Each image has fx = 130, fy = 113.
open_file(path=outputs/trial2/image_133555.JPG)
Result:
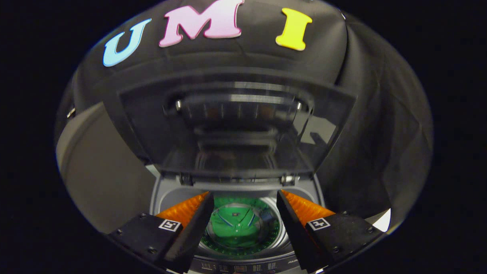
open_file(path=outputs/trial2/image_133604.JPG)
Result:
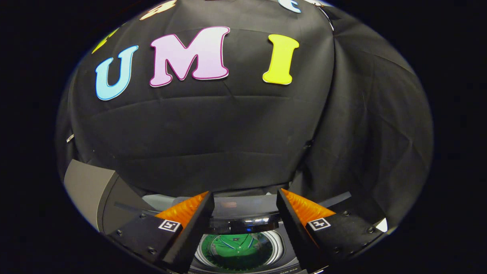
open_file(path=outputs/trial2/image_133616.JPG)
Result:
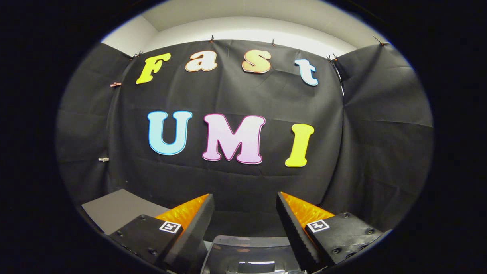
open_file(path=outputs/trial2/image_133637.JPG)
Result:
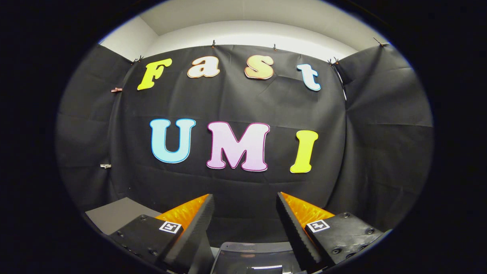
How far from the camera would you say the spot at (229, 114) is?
Its depth is about 742 millimetres.
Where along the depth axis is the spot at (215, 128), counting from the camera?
The camera is 733 millimetres from the spot at (215, 128).
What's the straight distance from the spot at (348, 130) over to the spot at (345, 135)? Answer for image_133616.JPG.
Just about 60 millimetres.
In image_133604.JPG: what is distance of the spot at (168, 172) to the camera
Close to 662 millimetres.
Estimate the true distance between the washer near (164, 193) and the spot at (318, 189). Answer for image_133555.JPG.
approx 382 millimetres
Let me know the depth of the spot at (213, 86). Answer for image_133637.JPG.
Estimated at 743 millimetres.
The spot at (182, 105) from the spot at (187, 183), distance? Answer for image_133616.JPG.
Approximately 553 millimetres.
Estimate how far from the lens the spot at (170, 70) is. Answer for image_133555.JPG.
Estimated at 431 millimetres.
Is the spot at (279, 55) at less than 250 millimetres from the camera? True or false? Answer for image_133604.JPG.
false
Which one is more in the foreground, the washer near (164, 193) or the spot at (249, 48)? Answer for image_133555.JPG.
Going with the washer near (164, 193).
